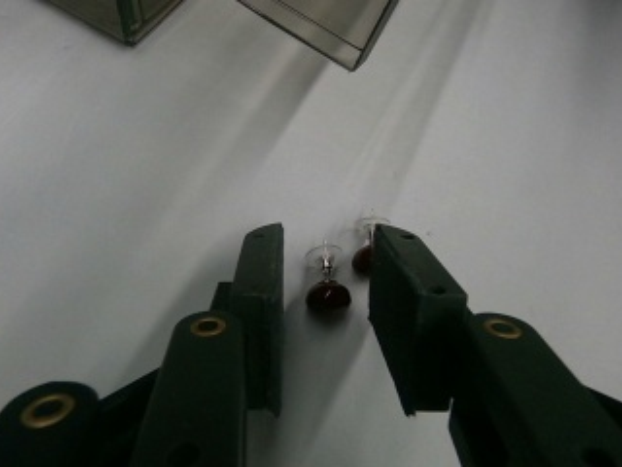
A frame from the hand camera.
- the dark red stud earring at (327, 288) vs point (537, 355) closest: point (537, 355)
- the desk at (55, 176) range from camera (m): 0.112
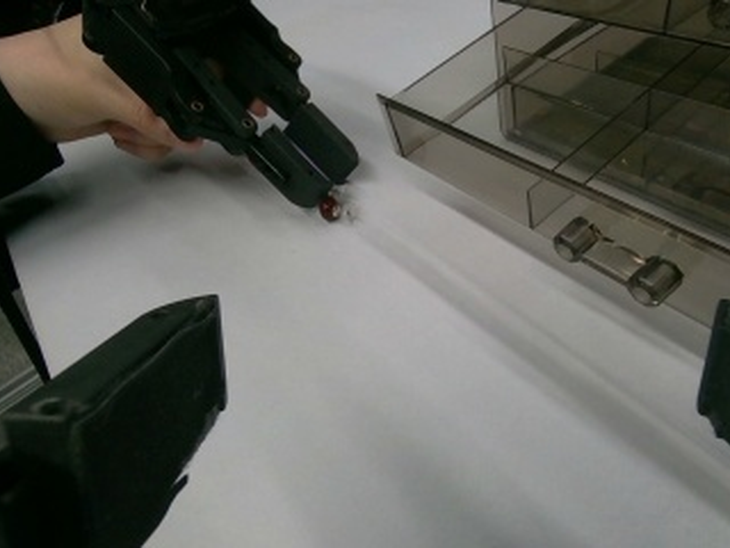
- the desk at (418, 377) vs the small red earring at (329, 208) closest: desk
- point (530, 188) range from camera (m): 0.150
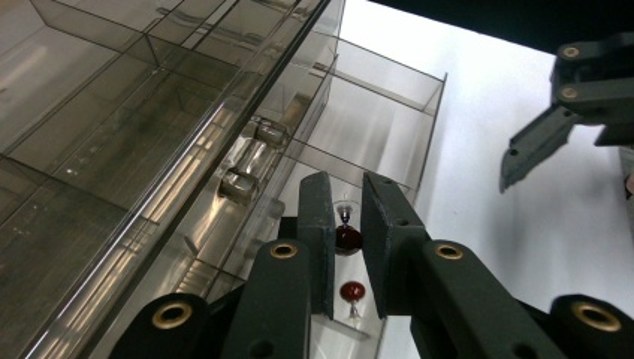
- point (432, 234) vs the small dark-red bead at (347, 241) closest: small dark-red bead at (347, 241)
- point (69, 323) range from camera (m): 0.069
